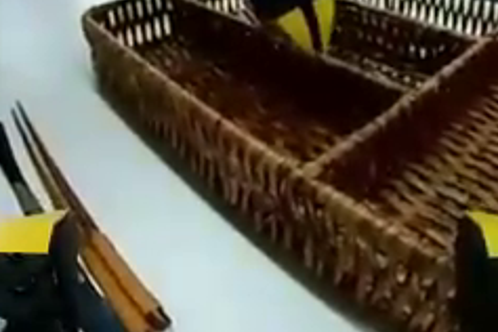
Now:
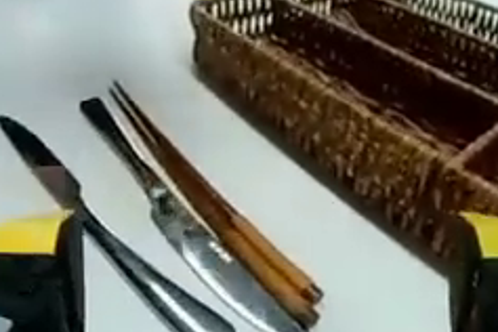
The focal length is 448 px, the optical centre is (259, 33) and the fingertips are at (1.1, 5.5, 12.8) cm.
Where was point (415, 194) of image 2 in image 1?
[275, 204]
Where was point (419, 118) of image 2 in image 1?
[308, 114]
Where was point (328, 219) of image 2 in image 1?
[195, 233]
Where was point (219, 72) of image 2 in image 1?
[110, 82]
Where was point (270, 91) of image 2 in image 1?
[147, 98]
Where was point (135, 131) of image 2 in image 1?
[26, 152]
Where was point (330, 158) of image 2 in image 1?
[201, 167]
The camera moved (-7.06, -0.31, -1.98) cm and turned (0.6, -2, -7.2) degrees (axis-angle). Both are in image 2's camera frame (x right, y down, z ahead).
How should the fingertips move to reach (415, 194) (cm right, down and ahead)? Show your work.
In image 1: (275, 204)
Lens distortion: too large to triangulate
Depth by eye ≈ 19.4 cm
Right of the camera ≈ 7.4 cm
Down from the camera ≈ 7.7 cm
Offset = (right, down, depth) − fingertips = (7.4, 7.7, 19.4) − (1.1, 5.5, 12.8) = (6.3, 2.2, 6.6) cm
Between the fingers? no
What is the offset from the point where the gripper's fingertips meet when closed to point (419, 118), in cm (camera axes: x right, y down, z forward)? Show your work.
In image 1: (308, 114)
Lens distortion: too large to triangulate
Depth by eye ≈ 28.4 cm
Right of the camera ≈ 10.7 cm
Down from the camera ≈ 5.8 cm
Offset = (right, down, depth) − fingertips = (10.7, 5.8, 28.4) − (1.1, 5.5, 12.8) = (9.6, 0.3, 15.6) cm
Between the fingers? no
